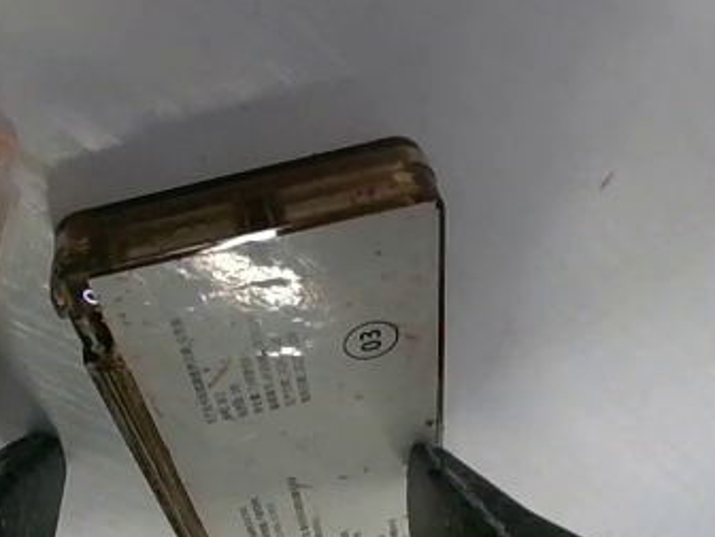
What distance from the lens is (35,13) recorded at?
0.293 ft

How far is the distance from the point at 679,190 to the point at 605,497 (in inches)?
3.84

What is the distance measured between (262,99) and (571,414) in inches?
4.00

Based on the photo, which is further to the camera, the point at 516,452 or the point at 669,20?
the point at 516,452

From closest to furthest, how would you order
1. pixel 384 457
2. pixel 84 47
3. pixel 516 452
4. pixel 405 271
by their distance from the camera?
pixel 84 47
pixel 405 271
pixel 384 457
pixel 516 452

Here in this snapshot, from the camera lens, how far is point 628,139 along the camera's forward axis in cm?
12.4

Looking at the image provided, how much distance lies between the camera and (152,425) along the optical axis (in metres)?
0.124

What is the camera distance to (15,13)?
0.088 metres

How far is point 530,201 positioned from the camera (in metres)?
0.128

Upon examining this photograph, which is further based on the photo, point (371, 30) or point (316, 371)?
point (316, 371)

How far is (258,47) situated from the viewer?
0.326 ft

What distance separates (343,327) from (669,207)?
0.180 feet

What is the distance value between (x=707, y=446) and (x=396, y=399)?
3.85 inches

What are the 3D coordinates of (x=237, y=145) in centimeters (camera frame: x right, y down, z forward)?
(-1.5, -1.5, 10.8)

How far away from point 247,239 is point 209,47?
2.3 centimetres

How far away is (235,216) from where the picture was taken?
4.12 inches

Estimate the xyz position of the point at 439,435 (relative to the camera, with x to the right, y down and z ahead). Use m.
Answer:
(0.014, 0.029, 0.147)

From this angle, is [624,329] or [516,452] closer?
[624,329]

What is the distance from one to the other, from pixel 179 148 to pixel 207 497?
0.213ft

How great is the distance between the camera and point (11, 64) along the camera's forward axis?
0.092m

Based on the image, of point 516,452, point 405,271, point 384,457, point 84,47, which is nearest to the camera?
point 84,47

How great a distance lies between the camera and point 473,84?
0.364ft

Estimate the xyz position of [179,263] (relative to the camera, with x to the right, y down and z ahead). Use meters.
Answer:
(-0.022, -0.001, 0.104)
